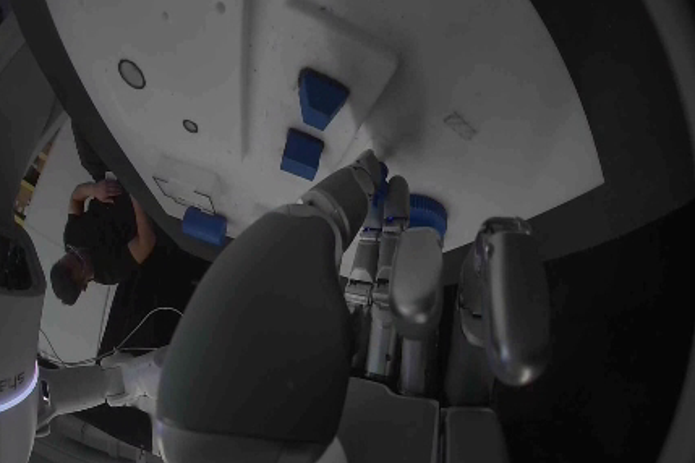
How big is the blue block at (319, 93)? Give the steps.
True span ≈ 2.2 cm
Edge pixels: (305, 122), (328, 76)
Span in pixels = √((328 - 305)² + (122 - 76)²) = 51 px
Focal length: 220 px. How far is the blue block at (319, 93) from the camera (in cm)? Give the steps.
Distance = focal length × true span / span in pixels = 220 × 2.2 / 51 = 9.5 cm
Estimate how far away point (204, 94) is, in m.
0.109
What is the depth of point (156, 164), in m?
0.204
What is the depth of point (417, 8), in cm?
6.3
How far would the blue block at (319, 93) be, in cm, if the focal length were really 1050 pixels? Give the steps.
Distance = focal length × true span / span in pixels = 1050 × 2.2 / 51 = 45.3 cm
